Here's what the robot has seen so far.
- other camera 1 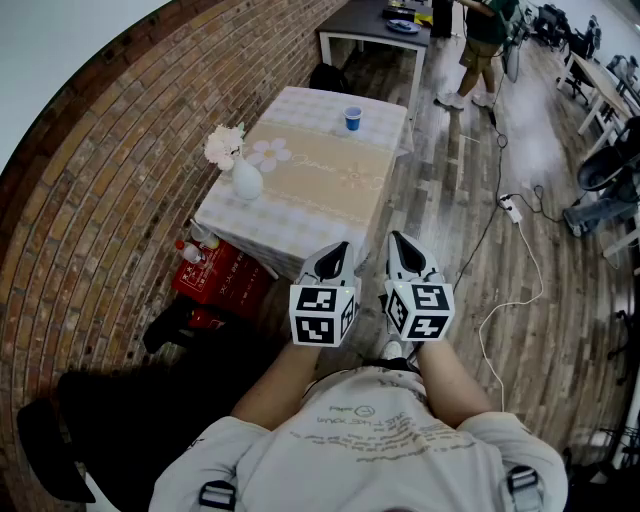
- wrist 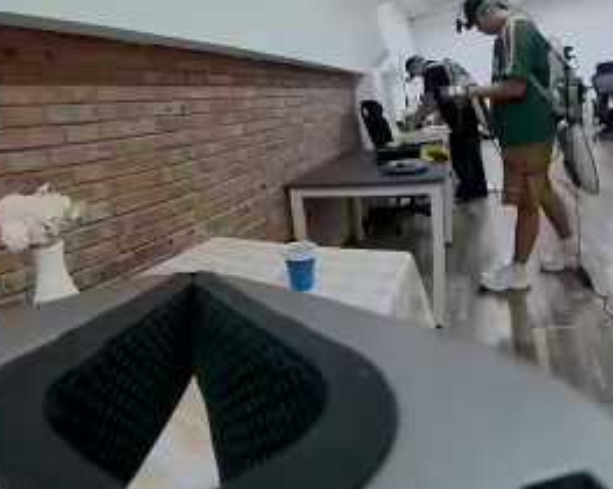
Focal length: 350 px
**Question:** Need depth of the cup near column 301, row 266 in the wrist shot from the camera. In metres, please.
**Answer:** The camera is 0.77m from the cup near column 301, row 266 in the wrist shot.

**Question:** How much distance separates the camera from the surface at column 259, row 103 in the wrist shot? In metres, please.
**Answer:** Its depth is about 1.68m.

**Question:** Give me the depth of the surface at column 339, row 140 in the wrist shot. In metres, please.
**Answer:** 2.79m from the camera.

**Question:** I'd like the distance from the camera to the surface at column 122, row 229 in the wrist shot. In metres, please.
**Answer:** Around 1.01m.

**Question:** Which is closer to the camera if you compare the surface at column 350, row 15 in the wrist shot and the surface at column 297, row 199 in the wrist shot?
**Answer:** Should be the surface at column 297, row 199 in the wrist shot.

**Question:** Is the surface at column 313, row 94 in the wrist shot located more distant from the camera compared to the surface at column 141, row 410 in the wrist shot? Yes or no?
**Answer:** Yes

